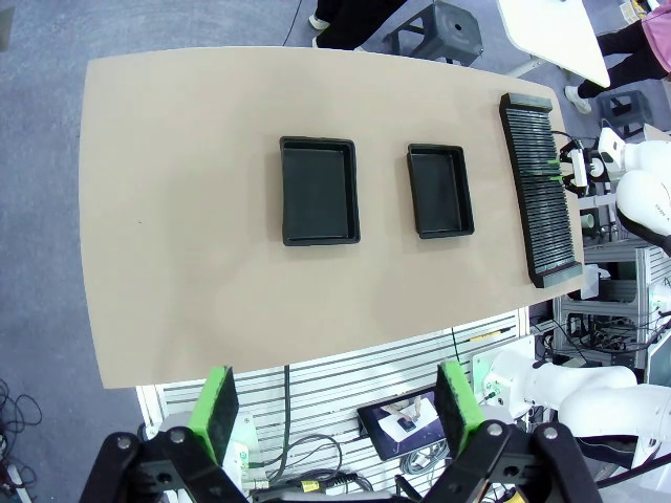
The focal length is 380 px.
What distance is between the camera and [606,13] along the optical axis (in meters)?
2.523

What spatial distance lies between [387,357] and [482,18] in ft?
7.615

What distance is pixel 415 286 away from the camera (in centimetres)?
73.6

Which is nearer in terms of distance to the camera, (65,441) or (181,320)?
(181,320)

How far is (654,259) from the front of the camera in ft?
4.588

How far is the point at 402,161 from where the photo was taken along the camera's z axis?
28.84 inches

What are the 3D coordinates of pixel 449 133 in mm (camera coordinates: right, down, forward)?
(250, -270, 774)

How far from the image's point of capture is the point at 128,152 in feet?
1.840

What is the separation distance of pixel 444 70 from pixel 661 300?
161.7cm

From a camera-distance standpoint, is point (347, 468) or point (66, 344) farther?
point (66, 344)

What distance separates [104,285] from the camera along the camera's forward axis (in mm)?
546

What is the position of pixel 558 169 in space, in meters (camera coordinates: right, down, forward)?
(0.597, -0.233, 0.871)

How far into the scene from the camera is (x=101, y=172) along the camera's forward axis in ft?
1.788

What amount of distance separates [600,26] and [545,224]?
130.53 inches

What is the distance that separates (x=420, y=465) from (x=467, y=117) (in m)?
0.878

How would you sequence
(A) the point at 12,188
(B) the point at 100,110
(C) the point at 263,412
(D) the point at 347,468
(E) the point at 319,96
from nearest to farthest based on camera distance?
1. (B) the point at 100,110
2. (E) the point at 319,96
3. (C) the point at 263,412
4. (D) the point at 347,468
5. (A) the point at 12,188

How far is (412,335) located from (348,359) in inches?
6.95

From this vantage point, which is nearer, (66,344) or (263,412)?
(263,412)

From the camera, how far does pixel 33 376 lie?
1148mm

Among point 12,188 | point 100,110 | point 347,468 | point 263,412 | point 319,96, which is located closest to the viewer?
point 100,110

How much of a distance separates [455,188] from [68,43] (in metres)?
1.715

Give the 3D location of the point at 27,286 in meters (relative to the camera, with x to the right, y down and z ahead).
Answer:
(-1.241, 0.122, 1.155)

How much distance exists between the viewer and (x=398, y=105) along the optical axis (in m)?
0.734
